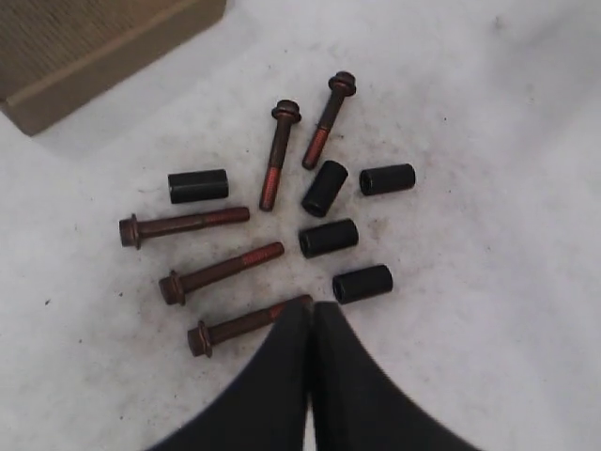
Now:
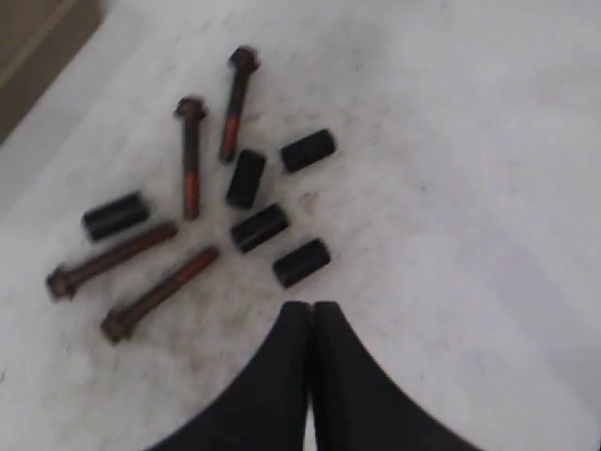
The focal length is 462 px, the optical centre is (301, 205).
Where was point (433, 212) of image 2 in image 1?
[497, 273]
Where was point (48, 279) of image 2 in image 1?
[121, 223]
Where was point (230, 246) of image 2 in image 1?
[296, 247]
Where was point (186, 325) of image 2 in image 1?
[236, 311]
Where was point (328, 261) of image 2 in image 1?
[389, 290]
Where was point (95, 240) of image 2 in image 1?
[172, 201]
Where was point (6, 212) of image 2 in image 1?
[95, 148]
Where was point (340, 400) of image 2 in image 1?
on the gripper
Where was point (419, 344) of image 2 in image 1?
[458, 401]
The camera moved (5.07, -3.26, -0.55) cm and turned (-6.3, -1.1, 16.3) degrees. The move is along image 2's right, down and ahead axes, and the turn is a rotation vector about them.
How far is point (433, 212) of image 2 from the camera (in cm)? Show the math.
Match in image 1: (497, 273)
Lens distortion: small
Corrected for the turn = (497, 273) rotated by (6.3, 1.1, -16.3) degrees = (511, 164)
Parallax in x = 511 − 433 = 78 px
Pixels from centre = 511 − 301 = 210 px
Depth = (focal length × move right − pixels from centre × move ahead) ÷ parallax = (462 × 5.07 − 210 × (-0.55)) ÷ 78 = (2342.34 − (-115.5)) ÷ 78 = 2457.84 ÷ 78 = 31.5 cm
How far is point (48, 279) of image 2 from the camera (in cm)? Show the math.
Match in image 1: (121, 223)
Lens distortion: small
Corrected for the turn = (121, 223) rotated by (6.3, 1.1, -16.3) degrees = (137, 221)
Parallax in x = 137 − 48 = 89 px
Pixels from centre = 137 − 301 = -164 px
Depth = (focal length × move right − pixels from centre × move ahead) ÷ parallax = (462 × 5.07 − (-164) × (-0.55)) ÷ 89 = (2342.34 − 90.2) ÷ 89 = 2252.14 ÷ 89 = 25.3 cm
